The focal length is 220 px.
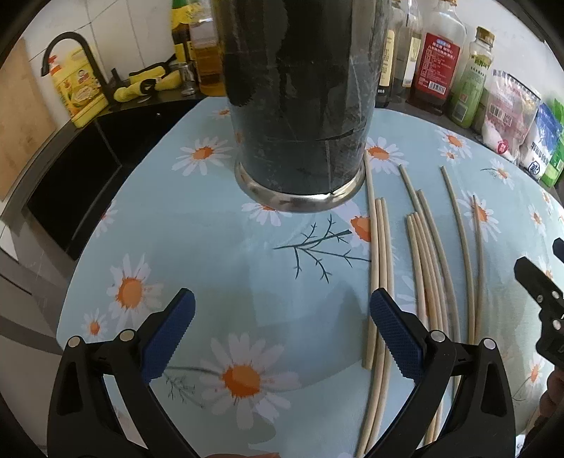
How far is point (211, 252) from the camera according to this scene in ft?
0.50

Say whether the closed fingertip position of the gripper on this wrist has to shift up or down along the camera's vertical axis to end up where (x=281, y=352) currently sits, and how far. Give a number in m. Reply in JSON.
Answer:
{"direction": "down", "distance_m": 0.039}

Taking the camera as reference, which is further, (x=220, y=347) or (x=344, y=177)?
(x=344, y=177)

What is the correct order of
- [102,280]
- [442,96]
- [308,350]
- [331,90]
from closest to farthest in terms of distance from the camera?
[331,90], [308,350], [102,280], [442,96]

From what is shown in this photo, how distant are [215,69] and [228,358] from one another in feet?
1.16

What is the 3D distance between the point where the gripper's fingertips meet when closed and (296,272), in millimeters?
17

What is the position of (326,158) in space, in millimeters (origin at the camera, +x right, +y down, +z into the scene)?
(29, -45, 131)

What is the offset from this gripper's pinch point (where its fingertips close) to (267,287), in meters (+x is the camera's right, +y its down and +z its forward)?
(-0.009, 0.003, 0.006)

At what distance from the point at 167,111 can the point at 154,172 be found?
22.2cm

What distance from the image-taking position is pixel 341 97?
0.10 m

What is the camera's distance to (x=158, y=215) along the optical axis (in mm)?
172

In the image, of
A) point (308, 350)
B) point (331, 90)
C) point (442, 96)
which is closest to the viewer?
point (331, 90)

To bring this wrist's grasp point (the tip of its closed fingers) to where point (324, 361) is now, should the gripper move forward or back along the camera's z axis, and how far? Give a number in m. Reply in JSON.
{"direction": "back", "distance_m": 0.021}

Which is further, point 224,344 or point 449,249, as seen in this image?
point 449,249

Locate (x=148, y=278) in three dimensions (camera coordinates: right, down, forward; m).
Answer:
(-0.101, 0.038, 0.141)

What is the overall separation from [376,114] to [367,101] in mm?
186

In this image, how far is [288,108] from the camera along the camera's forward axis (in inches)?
4.02

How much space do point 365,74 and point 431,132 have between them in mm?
232

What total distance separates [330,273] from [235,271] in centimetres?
6.3

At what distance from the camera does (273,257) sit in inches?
5.82

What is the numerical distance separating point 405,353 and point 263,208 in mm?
139

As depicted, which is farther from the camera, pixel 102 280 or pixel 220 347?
pixel 102 280

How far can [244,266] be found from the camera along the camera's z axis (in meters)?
0.14

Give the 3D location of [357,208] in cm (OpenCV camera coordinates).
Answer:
(6.1, -1.7, 16.7)

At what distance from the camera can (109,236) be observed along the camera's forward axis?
162 mm

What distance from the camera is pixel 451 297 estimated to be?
0.12 m

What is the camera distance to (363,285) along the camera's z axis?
0.440 feet
